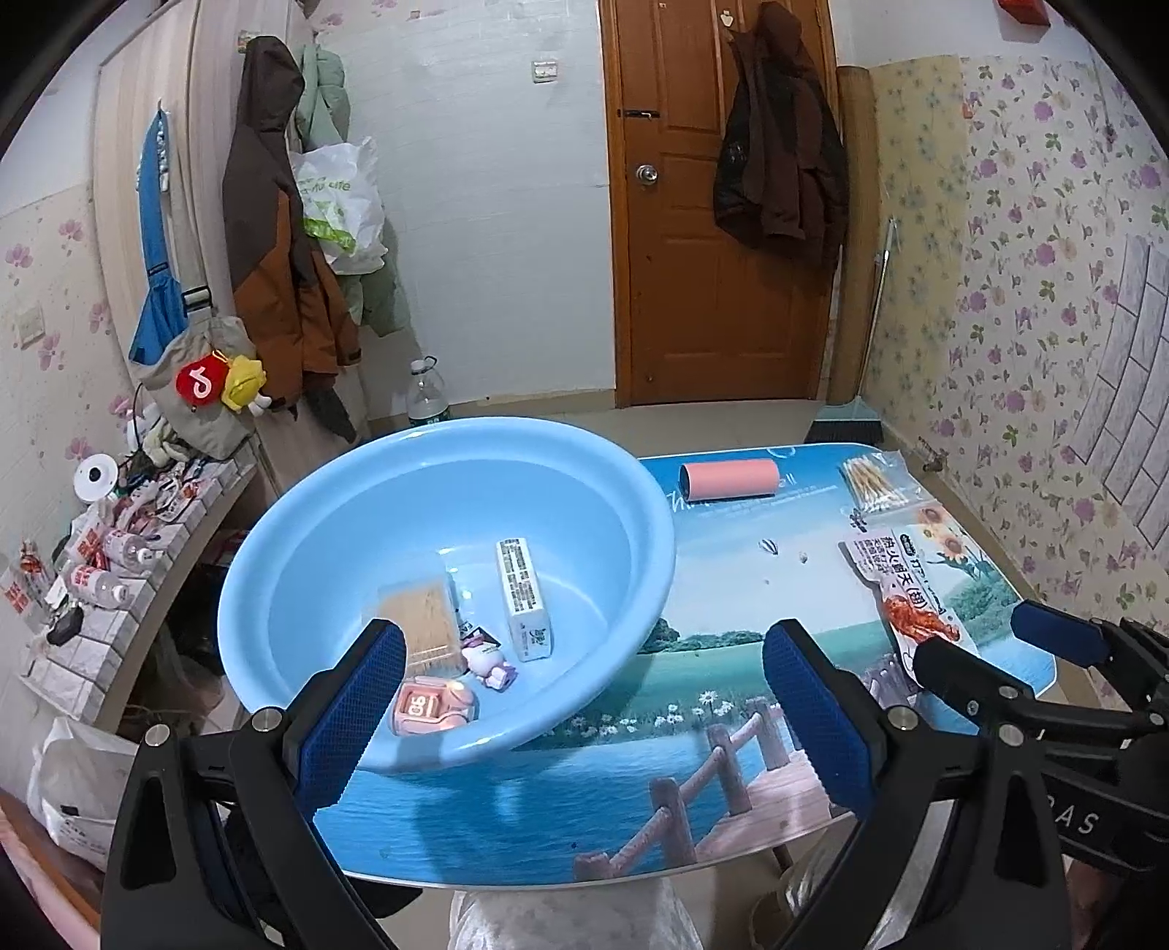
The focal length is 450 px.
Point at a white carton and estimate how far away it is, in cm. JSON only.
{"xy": [530, 625], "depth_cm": 24.1}
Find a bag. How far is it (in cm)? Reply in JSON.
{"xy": [334, 176], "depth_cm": 77.4}
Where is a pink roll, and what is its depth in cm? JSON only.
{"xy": [744, 476], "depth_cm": 37.7}
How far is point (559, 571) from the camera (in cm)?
31.3
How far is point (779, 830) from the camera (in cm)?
16.3
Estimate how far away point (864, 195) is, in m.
1.106
